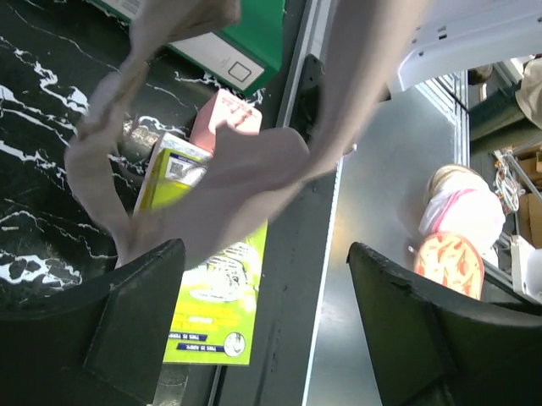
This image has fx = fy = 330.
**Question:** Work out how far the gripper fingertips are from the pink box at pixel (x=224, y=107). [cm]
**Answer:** 25.5 centimeters from the fingertips.

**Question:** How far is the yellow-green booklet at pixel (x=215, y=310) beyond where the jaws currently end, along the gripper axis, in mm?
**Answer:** Approx. 50 millimeters.

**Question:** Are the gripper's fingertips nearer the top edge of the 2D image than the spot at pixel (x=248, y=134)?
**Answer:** No.

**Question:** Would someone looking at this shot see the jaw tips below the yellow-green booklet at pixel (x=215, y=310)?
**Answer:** No.

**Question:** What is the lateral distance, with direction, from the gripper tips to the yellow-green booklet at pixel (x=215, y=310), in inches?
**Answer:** Should be 2.2 inches left.

